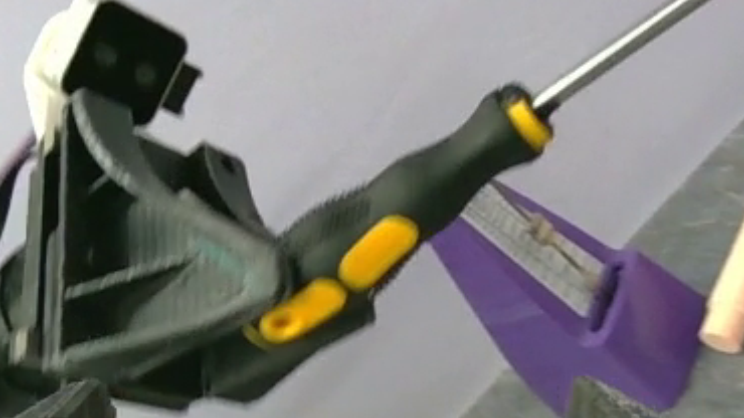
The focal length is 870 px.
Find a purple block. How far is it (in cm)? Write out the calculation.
Position in the image: (628, 346)
Endpoints: (437, 254), (688, 377)
Size in the image = sqrt((688 - 437)^2 + (377 - 254)^2) = 280 px
Physical size: about 17.6 cm
Distance = focal length * physical size / size in the image = 870 * 17.6 / 280 = 54.7 cm
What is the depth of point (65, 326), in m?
0.264
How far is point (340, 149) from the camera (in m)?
0.700
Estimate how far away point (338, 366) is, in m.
0.764
